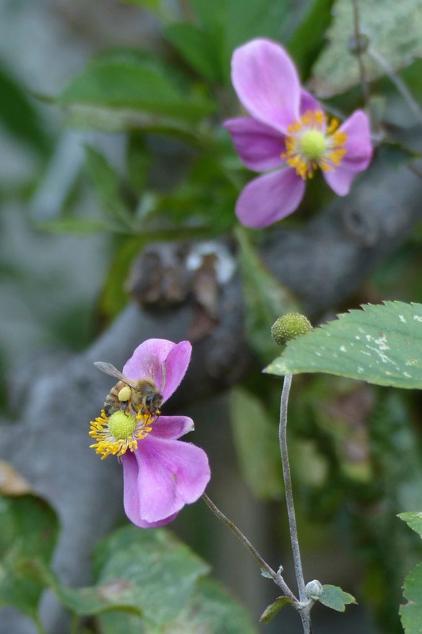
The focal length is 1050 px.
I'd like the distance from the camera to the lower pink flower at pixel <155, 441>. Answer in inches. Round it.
9 inches
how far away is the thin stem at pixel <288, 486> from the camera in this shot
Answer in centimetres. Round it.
22 centimetres
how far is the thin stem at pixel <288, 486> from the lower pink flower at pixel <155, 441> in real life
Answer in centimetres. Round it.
3 centimetres
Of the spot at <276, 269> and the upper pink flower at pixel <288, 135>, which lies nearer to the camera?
the upper pink flower at pixel <288, 135>
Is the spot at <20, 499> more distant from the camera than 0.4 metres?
no
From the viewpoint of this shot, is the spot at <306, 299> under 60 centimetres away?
yes
